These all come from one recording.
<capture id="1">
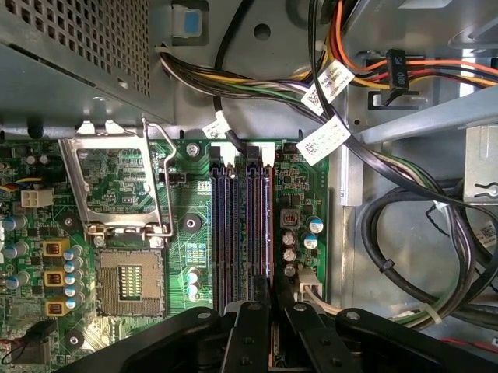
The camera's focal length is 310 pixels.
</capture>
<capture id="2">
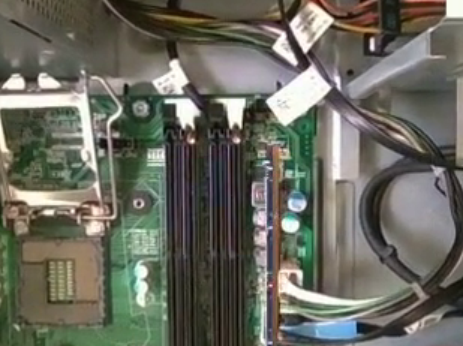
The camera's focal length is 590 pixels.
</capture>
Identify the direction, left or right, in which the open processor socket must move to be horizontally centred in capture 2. right
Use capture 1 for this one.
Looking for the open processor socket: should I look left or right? left
